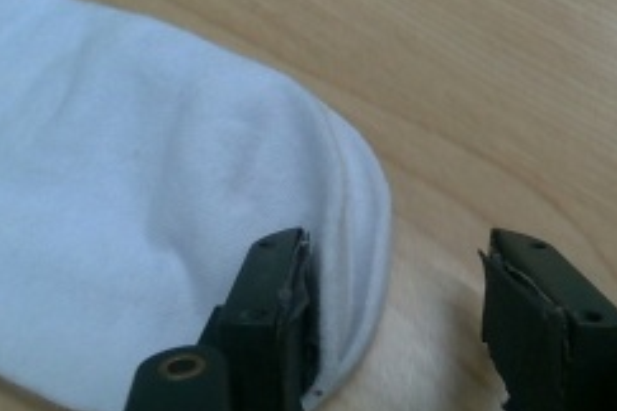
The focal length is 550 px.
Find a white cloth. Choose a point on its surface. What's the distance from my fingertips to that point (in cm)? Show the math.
Where the fingertips would meet: pixel (392, 285), depth ≈ 11.2 cm
White cloth: pixel (64, 158), depth ≈ 11.0 cm
Ahead = object depth - fingertip depth = 11.0 - 11.2 = -0.2 cm
Right of the fingertips ≈ -6.6 cm
Down from the fingertips ≈ -2.6 cm
Total distance = sqrt(ahead^2 + right^2 + down^2) = sqrt((-0.2)^2 + (-6.6)^2 + (-2.6)^2) = 7.1 cm
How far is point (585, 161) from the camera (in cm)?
13.2
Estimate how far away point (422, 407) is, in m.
0.11
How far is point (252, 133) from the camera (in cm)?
11.0
